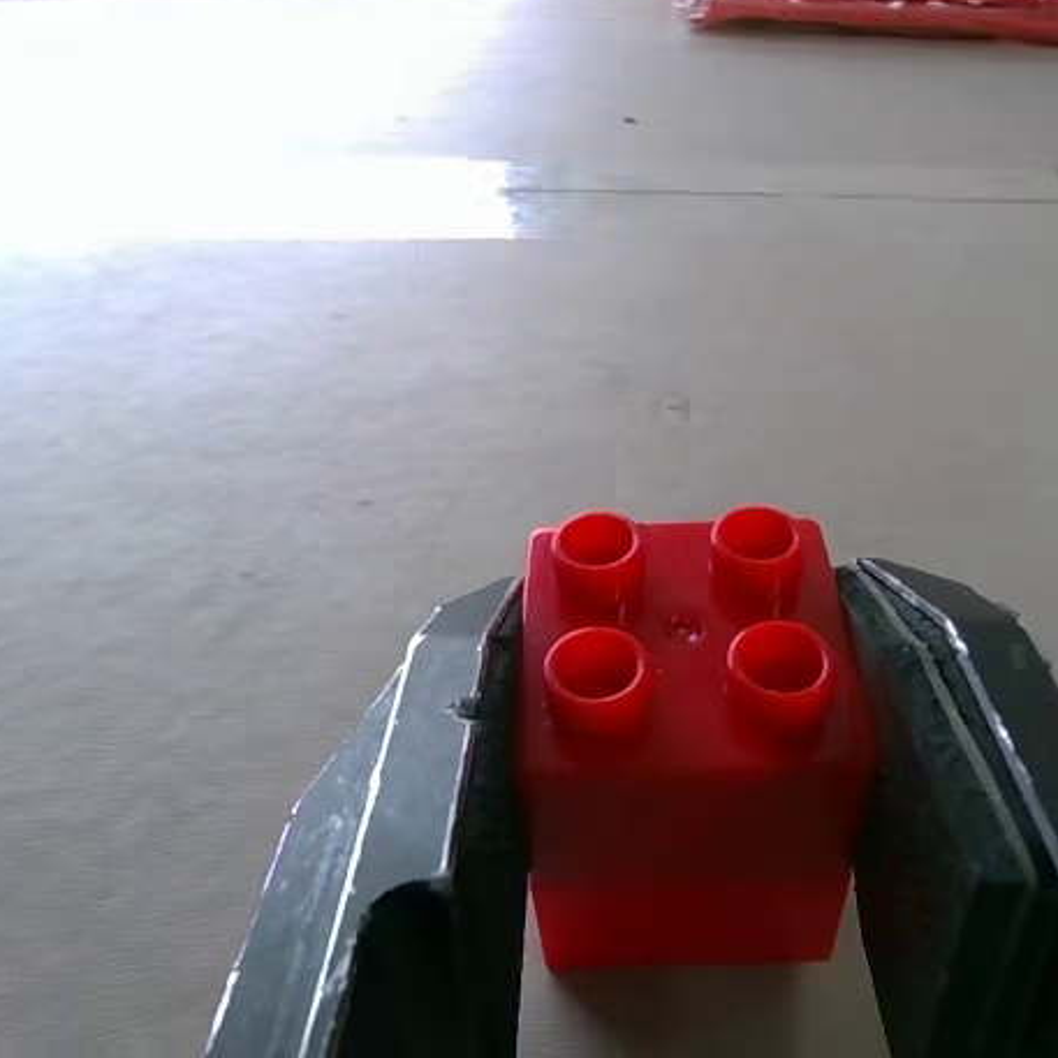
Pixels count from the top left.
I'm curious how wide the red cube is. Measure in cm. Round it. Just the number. 3
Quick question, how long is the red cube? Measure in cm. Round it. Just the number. 4
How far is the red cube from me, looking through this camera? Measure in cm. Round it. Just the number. 7
